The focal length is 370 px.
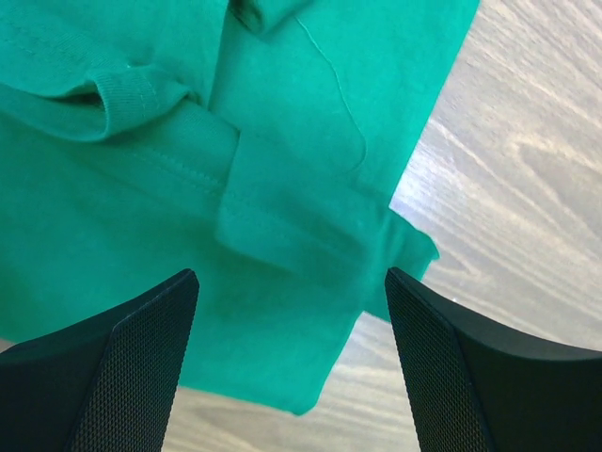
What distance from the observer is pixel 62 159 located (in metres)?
0.153

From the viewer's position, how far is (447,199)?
203 mm

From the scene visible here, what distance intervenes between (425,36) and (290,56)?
6.7 cm

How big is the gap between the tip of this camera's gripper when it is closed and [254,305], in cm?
4.8

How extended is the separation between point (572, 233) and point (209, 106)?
222 mm

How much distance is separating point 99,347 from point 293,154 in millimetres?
117

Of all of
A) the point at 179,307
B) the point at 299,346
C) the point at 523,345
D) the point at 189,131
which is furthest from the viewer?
the point at 299,346

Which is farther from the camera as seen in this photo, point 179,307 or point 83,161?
point 83,161

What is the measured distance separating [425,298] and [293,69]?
0.379ft

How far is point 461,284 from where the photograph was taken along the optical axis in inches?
8.69

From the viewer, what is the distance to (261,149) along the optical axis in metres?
0.163

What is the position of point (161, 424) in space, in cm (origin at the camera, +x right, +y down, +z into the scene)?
(-4.4, 6.0, 11.3)

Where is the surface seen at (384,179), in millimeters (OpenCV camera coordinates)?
(41, -25, 187)

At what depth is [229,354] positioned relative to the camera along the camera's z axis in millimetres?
194

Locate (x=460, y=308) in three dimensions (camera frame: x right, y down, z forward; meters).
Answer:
(0.043, 0.021, 0.100)

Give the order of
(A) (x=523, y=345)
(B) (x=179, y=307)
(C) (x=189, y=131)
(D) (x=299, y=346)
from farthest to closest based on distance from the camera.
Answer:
(D) (x=299, y=346) → (C) (x=189, y=131) → (B) (x=179, y=307) → (A) (x=523, y=345)

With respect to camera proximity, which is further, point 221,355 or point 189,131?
point 221,355

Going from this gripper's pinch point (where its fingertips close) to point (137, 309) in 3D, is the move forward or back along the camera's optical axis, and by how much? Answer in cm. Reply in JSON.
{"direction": "back", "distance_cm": 4.8}

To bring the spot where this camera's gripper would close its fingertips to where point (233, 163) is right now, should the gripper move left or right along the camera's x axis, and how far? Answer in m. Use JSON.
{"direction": "left", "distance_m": 0.024}

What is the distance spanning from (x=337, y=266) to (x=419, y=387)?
78 millimetres

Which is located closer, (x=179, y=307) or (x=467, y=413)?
(x=467, y=413)

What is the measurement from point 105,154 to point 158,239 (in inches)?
1.67

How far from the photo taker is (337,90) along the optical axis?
172 millimetres

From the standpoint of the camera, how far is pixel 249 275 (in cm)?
18.3

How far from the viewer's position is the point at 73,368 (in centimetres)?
7.2

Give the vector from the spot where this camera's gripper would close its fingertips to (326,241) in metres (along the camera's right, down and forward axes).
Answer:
(0.016, -0.013, 0.025)

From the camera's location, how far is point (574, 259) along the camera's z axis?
231mm
